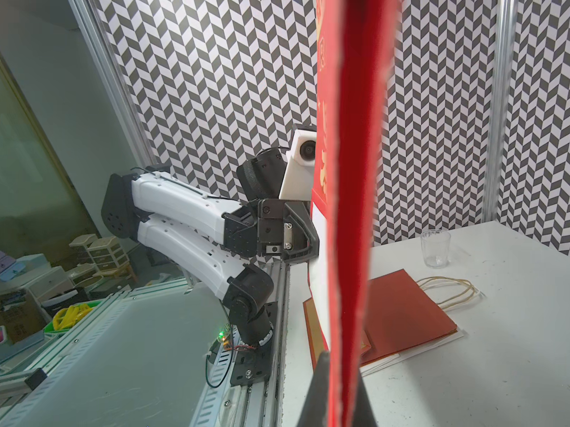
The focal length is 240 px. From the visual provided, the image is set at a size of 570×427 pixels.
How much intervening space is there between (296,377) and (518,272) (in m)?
0.541

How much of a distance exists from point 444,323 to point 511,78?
0.649 meters

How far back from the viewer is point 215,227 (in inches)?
15.63

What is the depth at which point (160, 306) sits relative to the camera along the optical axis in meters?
0.690

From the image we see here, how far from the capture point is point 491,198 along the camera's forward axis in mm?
686

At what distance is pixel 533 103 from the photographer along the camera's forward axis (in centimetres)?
52.2

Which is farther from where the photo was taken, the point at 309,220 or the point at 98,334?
the point at 98,334

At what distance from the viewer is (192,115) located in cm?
68.0

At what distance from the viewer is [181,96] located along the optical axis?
0.668m

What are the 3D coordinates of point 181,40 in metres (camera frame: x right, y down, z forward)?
(-0.240, -0.385, 0.630)

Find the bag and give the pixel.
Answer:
(351, 148)

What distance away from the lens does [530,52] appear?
0.515 m

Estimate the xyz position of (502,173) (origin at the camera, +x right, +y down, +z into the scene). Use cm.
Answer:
(66.2, -11.5, 64.2)

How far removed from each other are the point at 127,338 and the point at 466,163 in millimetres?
1039

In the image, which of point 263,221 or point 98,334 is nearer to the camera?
point 263,221

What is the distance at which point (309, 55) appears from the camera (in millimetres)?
620

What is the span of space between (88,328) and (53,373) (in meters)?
0.121

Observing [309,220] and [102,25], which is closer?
[309,220]
